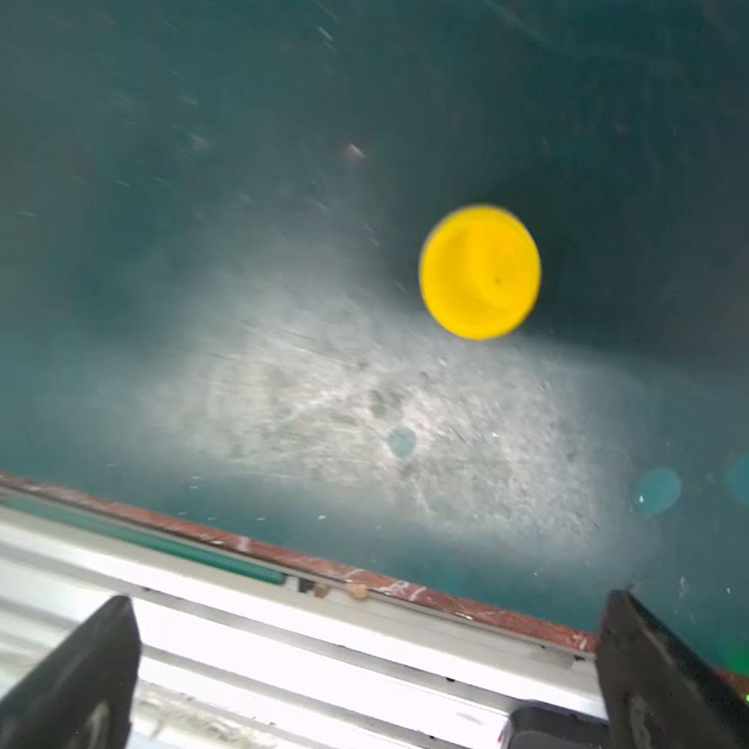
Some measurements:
Measure the width of the small yellow plastic paint jar from the image. (Unit: centimetres) No need to be exact. Say it as you would aloud. Three centimetres.
between the dark green mat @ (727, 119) and the rail which is further from camera The rail.
Tell me the distance between the camera and the small yellow plastic paint jar. (Unit: centimetres) No need to be exact. Say it as you would aloud. Thirteen centimetres.
How long would a straight line from the dark green mat to the rail @ (325, 648) be? (Unit: centimetres) No need to be exact. Say it as you would aloud. Twenty-two centimetres.
